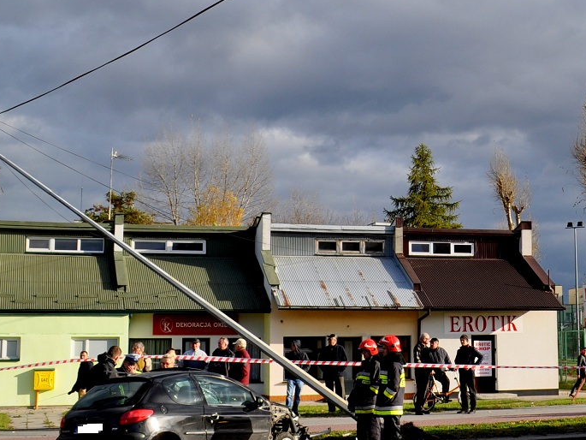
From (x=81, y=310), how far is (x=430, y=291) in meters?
11.2

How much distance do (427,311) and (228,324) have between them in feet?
57.4

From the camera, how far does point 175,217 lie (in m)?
59.2

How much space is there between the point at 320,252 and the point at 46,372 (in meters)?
9.98

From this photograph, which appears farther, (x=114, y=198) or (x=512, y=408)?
(x=114, y=198)

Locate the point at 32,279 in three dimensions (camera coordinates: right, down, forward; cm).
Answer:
(-815, 190, 3391)

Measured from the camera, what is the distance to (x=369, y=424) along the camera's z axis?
44.5 feet

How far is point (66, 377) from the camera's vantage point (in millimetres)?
32575

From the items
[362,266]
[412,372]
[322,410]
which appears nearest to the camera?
[322,410]

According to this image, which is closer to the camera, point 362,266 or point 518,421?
point 518,421

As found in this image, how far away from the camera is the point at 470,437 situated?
17351 millimetres

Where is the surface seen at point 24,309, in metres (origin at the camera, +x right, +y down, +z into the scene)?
(-8.04, 2.73, 32.55)

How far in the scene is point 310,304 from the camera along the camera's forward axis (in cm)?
3278

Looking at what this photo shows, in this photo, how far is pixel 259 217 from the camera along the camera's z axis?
36059 mm

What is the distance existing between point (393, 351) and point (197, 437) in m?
2.73

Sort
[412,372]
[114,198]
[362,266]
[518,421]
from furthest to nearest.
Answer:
[114,198] > [362,266] > [412,372] > [518,421]

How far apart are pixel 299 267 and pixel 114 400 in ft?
73.8

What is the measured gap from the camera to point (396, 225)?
36642mm

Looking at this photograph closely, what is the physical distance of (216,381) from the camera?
13.6 m

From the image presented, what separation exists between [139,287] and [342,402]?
19.1 metres

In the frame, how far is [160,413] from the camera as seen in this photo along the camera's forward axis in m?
12.7

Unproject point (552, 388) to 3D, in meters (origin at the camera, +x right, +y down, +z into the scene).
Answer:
(8.84, 5.79, 33.61)
